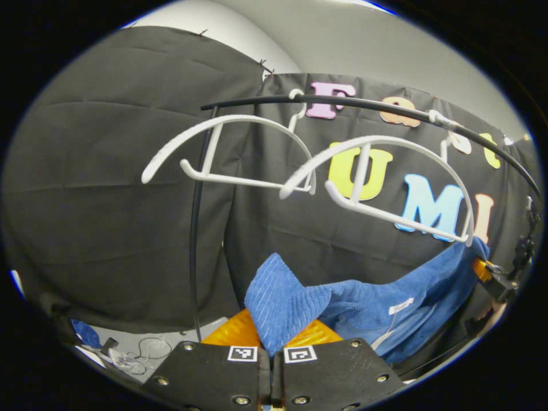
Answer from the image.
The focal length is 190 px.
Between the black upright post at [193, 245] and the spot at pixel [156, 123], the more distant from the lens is the spot at pixel [156, 123].
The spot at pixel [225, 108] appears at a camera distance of 90.4 cm.
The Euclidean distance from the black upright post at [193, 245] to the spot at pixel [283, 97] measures 46.8 cm.
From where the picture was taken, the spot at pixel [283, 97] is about 27.4 cm away.
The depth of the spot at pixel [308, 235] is 86.2 cm.
